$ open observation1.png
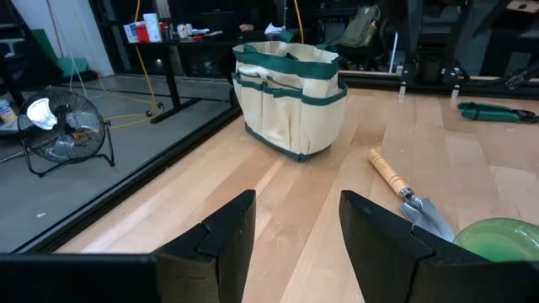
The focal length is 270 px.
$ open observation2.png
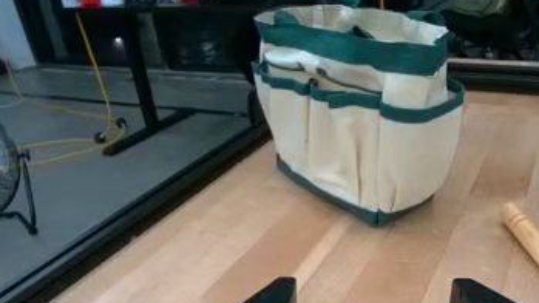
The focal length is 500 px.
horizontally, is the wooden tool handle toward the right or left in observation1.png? Right
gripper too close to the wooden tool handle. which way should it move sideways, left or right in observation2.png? Left
